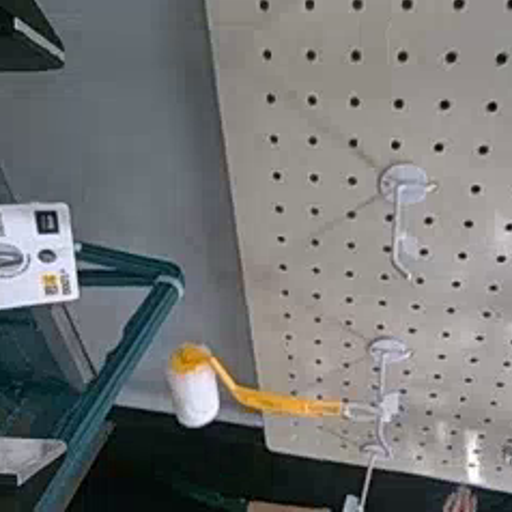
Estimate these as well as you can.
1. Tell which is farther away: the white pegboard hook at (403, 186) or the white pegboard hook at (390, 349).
The white pegboard hook at (390, 349).
